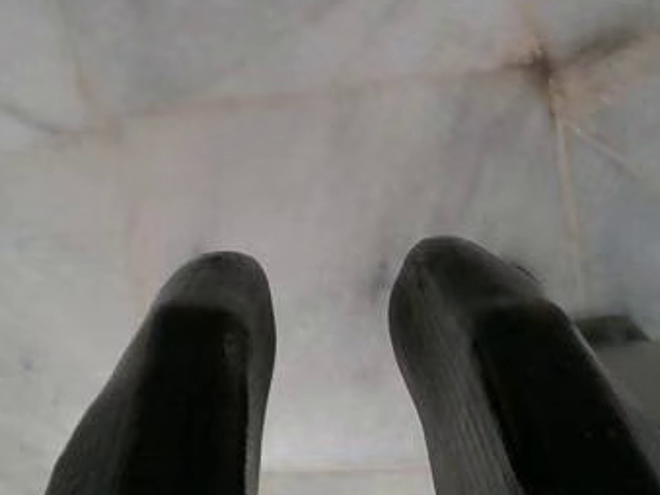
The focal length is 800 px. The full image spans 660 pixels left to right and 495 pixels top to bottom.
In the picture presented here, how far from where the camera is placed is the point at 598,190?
0.656 meters

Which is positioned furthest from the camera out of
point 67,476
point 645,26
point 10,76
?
point 10,76

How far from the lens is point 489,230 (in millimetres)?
669

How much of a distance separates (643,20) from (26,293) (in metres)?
0.595

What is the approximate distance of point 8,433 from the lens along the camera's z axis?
749 millimetres

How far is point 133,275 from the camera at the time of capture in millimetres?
719

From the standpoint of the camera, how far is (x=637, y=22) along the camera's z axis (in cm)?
65.0

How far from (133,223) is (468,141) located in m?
0.307

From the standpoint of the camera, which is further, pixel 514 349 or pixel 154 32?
pixel 154 32

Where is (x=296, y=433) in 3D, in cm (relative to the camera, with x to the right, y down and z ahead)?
(-3.0, 16.3, 69.9)

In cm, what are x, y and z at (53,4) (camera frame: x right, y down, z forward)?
(-26.2, -22.9, 72.5)

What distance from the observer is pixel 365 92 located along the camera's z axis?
0.682 meters

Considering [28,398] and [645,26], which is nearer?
[645,26]

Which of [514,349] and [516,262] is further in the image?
[516,262]

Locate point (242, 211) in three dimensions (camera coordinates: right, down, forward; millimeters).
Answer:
(-79, -32, 701)

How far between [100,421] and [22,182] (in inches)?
28.57

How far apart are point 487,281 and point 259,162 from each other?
0.623 metres

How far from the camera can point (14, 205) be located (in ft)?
2.421

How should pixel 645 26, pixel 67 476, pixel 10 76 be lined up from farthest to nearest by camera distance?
pixel 10 76, pixel 645 26, pixel 67 476

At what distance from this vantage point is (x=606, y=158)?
2.147ft

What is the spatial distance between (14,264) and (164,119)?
8.00 inches

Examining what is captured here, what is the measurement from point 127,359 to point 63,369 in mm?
708

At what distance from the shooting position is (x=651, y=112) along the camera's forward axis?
2.130 ft
